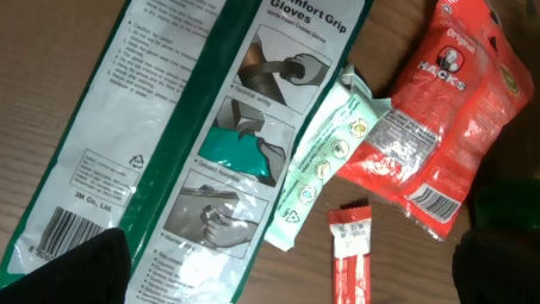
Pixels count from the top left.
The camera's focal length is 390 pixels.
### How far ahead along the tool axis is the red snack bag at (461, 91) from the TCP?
approx. 17.2 centimeters

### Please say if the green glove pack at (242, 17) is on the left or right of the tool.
left

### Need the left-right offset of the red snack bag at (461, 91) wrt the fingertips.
right by 11.8 centimeters

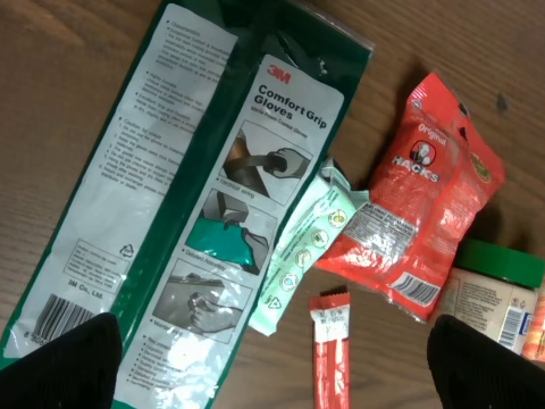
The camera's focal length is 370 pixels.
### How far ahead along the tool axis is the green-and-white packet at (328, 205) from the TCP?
approx. 15.9 centimeters

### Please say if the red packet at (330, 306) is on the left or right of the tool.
right

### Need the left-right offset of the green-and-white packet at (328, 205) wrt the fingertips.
right by 4.0 centimeters

